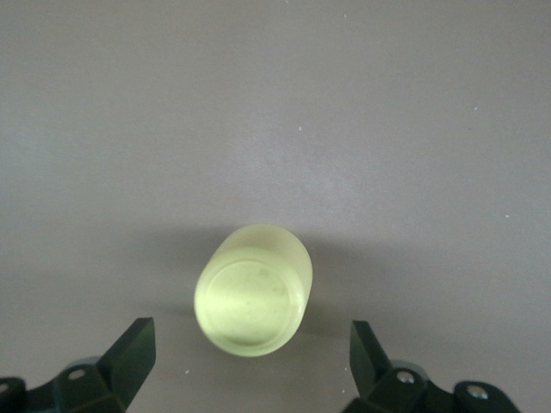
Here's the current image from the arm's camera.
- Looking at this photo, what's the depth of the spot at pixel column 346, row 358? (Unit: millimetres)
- 246mm.
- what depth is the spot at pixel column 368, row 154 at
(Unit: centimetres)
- 24.8cm.
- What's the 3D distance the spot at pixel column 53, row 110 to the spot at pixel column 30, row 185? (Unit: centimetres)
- 6.1cm.
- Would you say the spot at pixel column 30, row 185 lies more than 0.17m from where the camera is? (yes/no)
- Yes.
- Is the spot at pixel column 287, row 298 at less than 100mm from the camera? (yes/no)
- No.
